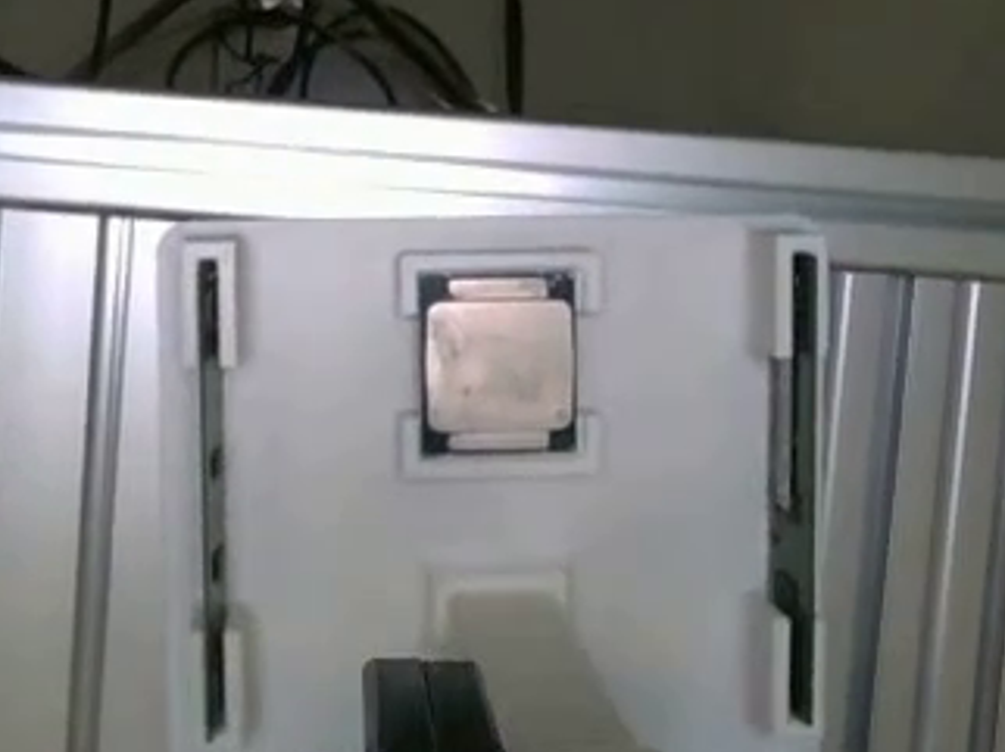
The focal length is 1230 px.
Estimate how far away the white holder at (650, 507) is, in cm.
35.4
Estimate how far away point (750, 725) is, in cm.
36.9
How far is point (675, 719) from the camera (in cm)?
36.9
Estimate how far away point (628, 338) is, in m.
0.365
